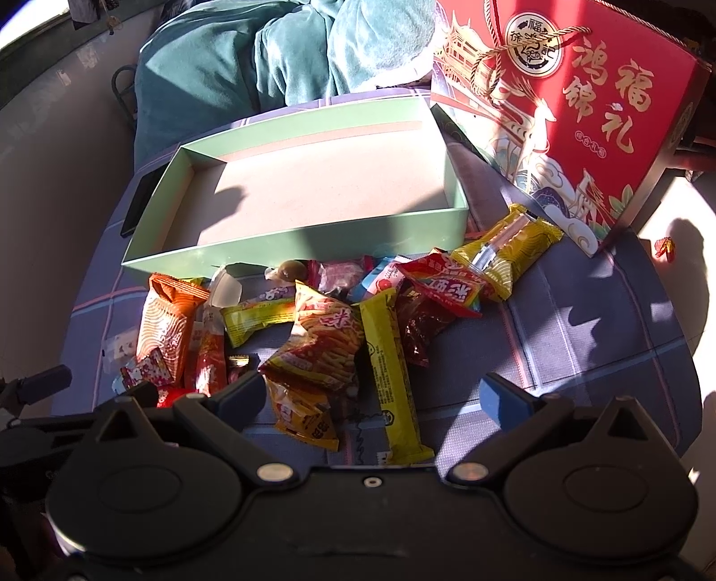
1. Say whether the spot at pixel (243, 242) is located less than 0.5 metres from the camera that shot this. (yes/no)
yes
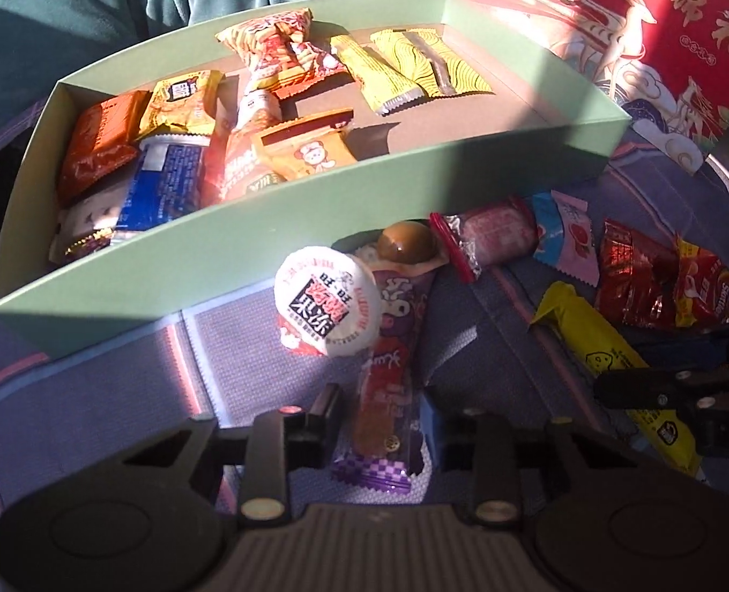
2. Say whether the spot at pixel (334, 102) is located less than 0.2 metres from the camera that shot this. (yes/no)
no
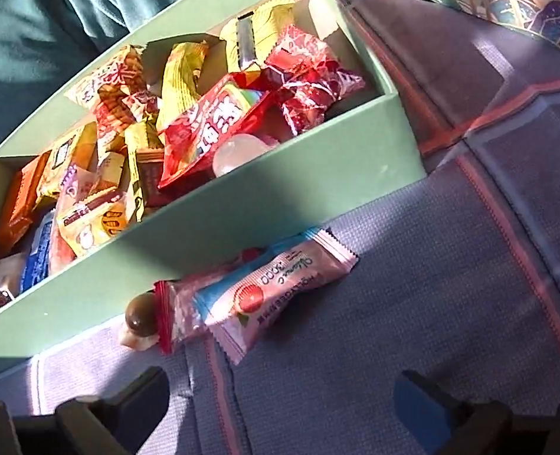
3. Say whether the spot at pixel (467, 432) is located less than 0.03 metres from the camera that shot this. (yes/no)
no
